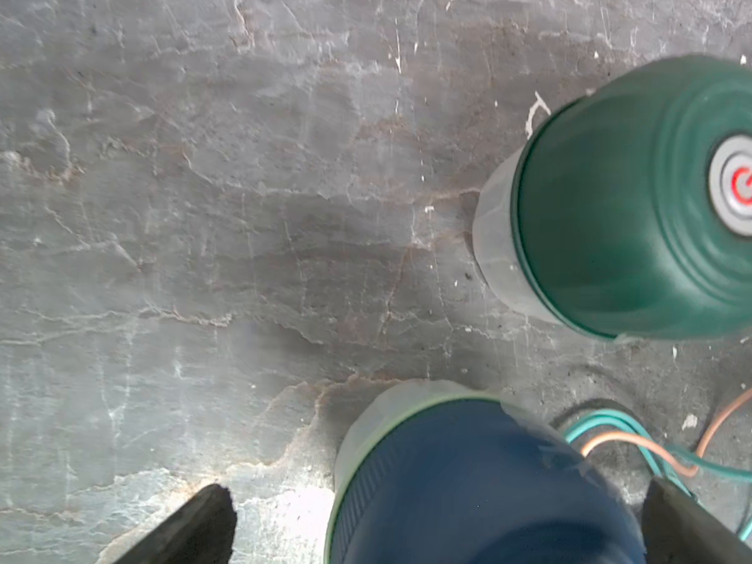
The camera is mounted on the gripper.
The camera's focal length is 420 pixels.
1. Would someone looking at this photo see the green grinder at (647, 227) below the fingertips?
no
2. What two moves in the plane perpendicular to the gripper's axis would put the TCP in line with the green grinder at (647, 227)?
right: 0.056m and up: 0.047m
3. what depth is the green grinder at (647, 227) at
around 0.114m
